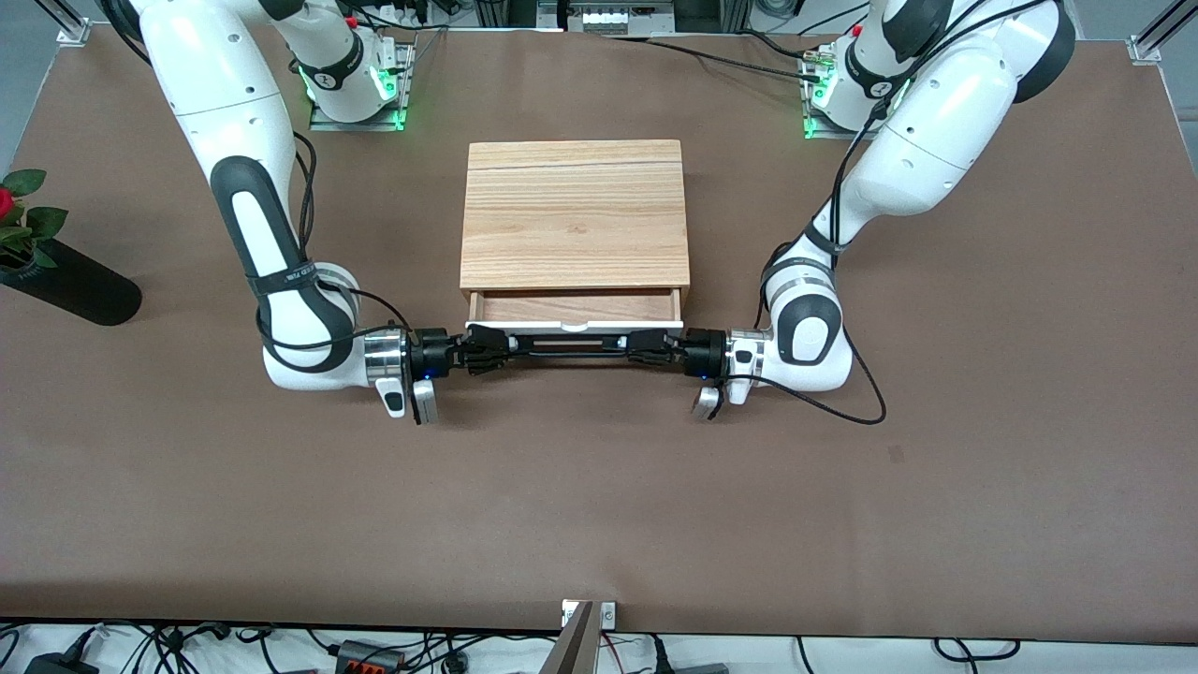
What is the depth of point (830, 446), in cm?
105.0
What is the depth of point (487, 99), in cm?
129.1
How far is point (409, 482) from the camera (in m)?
1.03
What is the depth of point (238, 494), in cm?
102.7
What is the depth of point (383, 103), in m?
1.28
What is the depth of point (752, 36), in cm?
134.2
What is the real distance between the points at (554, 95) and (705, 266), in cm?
48.9
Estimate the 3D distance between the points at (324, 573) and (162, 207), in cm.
80.0
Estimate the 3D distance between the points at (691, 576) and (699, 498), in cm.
12.3
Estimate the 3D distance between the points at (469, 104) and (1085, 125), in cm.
128.8
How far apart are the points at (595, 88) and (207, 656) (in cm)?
123.5
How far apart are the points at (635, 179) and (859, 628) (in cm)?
79.0
